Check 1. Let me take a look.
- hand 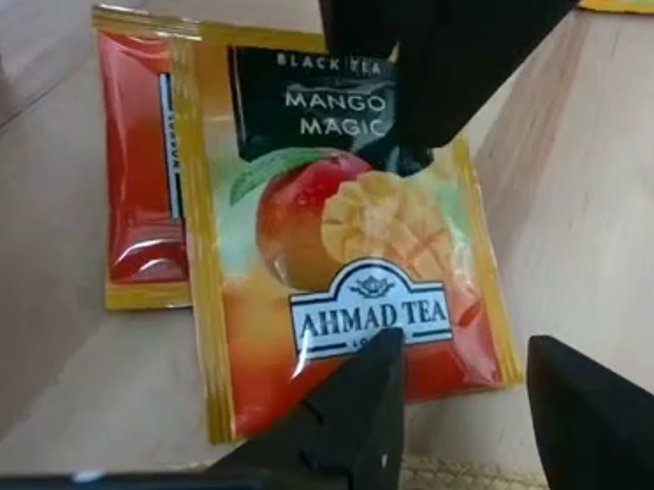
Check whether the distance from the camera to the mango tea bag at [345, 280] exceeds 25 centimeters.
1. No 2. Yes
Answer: 1. No
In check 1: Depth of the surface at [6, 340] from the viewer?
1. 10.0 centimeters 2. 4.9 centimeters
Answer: 1. 10.0 centimeters
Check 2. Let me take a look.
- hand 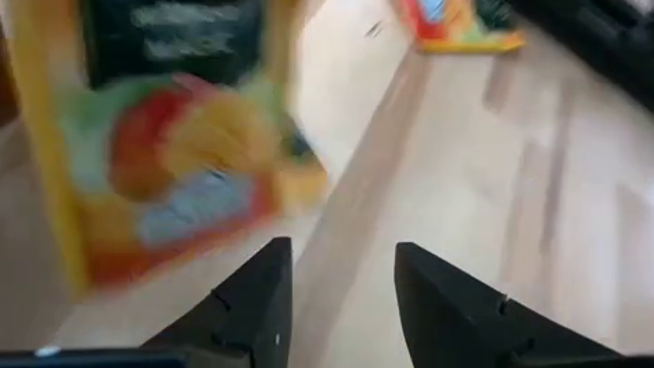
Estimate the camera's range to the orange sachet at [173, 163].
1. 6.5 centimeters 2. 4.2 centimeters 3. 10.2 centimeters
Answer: 3. 10.2 centimeters
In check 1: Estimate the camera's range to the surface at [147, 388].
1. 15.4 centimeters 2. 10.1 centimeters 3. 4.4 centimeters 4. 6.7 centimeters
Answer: 2. 10.1 centimeters
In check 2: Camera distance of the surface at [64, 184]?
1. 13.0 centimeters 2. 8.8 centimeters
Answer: 2. 8.8 centimeters
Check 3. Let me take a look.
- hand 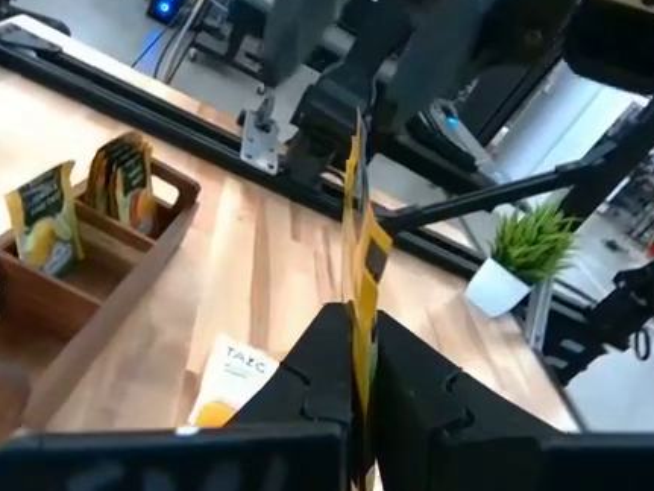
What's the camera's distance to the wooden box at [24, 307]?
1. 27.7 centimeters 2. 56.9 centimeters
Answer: 1. 27.7 centimeters
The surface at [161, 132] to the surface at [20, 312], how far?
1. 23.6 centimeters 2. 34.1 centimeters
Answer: 2. 34.1 centimeters
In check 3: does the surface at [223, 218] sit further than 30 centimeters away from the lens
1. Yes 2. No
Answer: 1. Yes
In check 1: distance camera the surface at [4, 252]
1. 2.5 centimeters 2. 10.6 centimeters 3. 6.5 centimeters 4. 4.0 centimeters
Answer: 2. 10.6 centimeters
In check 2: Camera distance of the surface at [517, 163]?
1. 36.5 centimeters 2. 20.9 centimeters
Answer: 2. 20.9 centimeters
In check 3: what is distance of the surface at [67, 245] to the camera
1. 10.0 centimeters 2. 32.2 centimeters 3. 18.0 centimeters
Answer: 2. 32.2 centimeters
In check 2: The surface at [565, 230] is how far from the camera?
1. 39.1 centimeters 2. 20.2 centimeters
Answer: 2. 20.2 centimeters
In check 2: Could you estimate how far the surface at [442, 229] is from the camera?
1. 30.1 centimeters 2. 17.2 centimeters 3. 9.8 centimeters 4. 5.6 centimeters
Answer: 2. 17.2 centimeters
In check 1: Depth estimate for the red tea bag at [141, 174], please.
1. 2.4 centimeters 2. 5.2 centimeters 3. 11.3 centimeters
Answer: 3. 11.3 centimeters
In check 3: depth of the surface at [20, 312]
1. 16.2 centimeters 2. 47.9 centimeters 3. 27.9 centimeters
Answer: 3. 27.9 centimeters
